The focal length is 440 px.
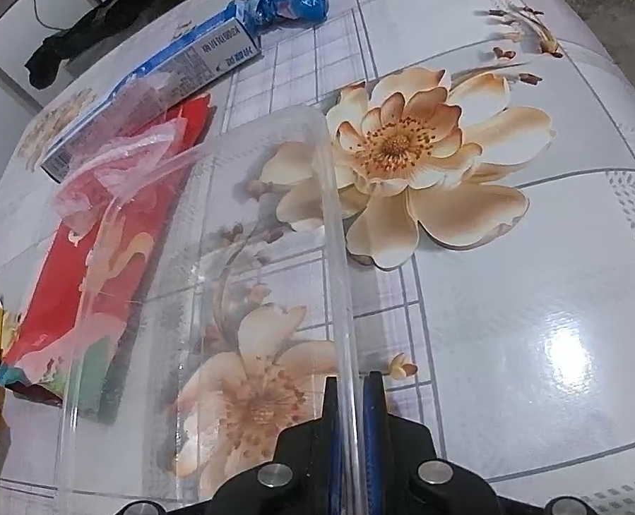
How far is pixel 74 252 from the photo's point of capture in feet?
0.87

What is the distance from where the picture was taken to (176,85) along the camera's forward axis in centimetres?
29.1

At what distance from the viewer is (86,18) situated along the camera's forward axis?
1.00 m

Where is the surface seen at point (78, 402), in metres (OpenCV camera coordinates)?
(-0.124, 0.072, 0.192)

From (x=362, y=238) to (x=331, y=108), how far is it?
0.09 metres

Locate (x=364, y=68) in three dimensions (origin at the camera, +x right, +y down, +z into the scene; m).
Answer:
(0.025, -0.107, 0.229)

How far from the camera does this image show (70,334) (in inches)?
8.59

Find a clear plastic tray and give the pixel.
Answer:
[212, 313]

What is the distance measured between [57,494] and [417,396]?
19.4 cm

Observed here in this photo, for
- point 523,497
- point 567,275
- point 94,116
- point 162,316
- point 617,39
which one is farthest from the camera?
point 617,39

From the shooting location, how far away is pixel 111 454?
0.568 feet

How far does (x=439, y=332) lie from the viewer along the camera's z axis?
0.14 metres

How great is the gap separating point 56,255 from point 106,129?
0.337 feet

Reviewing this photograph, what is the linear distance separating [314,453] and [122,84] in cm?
31.6

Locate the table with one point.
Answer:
(601, 271)

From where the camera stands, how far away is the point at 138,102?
29.3 centimetres

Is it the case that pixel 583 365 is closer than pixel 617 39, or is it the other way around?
pixel 583 365

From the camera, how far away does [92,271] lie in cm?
23.3

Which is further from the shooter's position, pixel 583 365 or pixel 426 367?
pixel 426 367
